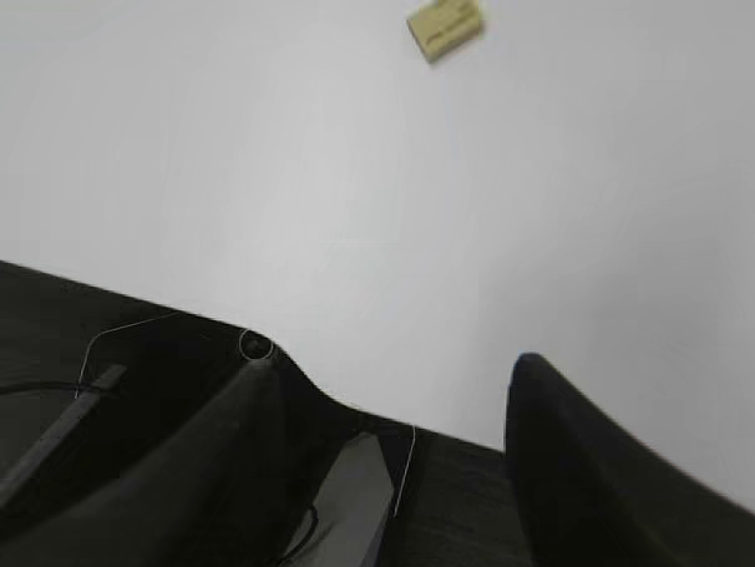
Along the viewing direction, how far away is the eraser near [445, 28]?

approximately 0.287 meters

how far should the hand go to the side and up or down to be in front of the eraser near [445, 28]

0.028 meters right and 0.060 meters up

